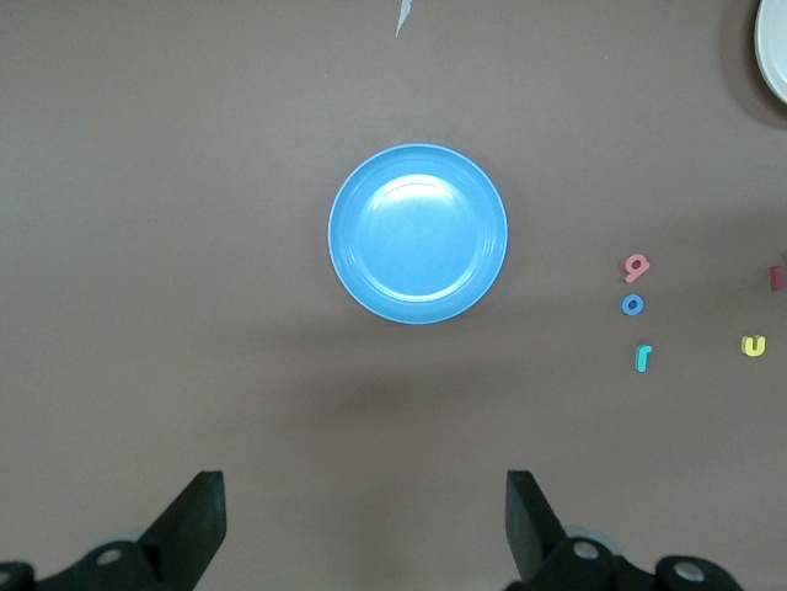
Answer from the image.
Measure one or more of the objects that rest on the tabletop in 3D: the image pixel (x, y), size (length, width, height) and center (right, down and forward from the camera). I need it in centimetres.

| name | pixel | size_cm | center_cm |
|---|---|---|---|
| blue plate | [418, 233] | [19.3, 19.3, 2.1] | [2.7, -6.8, 54.1] |

